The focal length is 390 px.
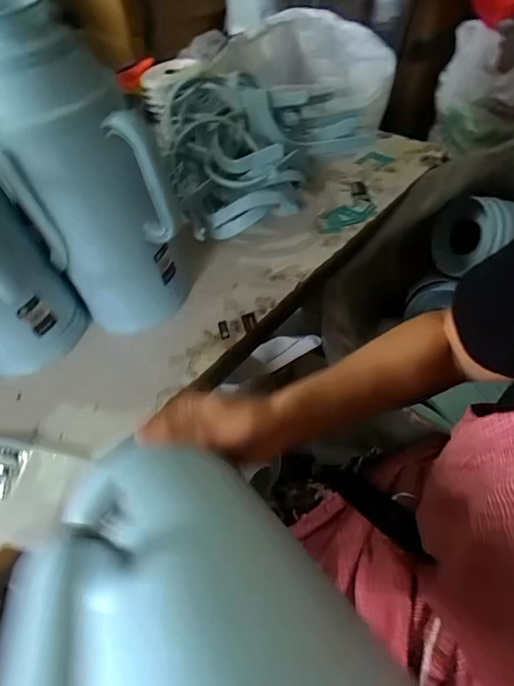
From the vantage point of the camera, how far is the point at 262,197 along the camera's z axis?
571 millimetres

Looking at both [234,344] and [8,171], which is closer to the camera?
[8,171]

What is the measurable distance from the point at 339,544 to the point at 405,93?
1.519 metres

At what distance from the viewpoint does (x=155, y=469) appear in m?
0.321

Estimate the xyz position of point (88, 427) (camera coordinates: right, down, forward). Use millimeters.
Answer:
(-211, 103, 485)

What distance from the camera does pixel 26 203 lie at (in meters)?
0.391

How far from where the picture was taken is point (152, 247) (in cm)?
48.7

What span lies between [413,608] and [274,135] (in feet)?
2.107

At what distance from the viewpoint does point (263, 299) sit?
0.575 metres

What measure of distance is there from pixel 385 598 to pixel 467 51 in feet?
5.171

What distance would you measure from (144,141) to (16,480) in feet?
1.315

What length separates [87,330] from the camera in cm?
55.9

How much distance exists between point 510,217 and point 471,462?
57.8 centimetres

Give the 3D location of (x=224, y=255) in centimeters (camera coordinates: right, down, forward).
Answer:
(-5.6, -14.6, 63.5)

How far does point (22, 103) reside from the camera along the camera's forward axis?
325 mm

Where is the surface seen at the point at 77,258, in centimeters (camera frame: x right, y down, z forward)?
(-22.2, -10.6, 46.4)

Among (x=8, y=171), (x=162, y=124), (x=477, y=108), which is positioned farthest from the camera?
(x=477, y=108)

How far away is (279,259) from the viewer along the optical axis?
0.620 metres

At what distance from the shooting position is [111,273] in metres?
0.491

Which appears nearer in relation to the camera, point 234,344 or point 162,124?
point 234,344

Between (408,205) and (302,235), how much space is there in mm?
206

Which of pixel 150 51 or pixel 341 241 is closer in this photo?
pixel 341 241

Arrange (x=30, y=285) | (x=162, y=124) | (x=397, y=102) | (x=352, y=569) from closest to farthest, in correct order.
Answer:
(x=352, y=569) < (x=30, y=285) < (x=162, y=124) < (x=397, y=102)
